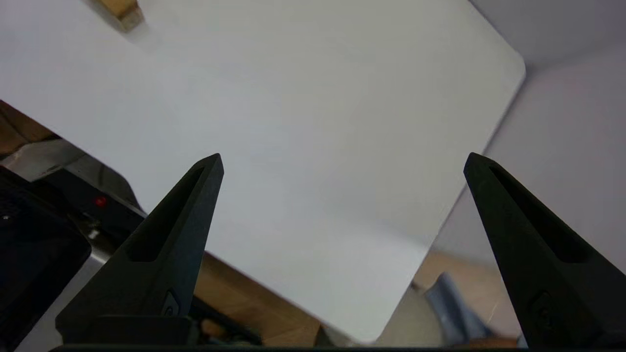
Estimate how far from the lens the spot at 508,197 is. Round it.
Approx. 4 in
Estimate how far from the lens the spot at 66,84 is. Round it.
Approx. 16 in
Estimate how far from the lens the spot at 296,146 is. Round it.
Approx. 19 in
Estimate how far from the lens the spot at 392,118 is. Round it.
Approx. 21 in
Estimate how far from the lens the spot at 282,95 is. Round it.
Approx. 19 in
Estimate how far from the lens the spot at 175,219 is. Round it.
Approx. 4 in
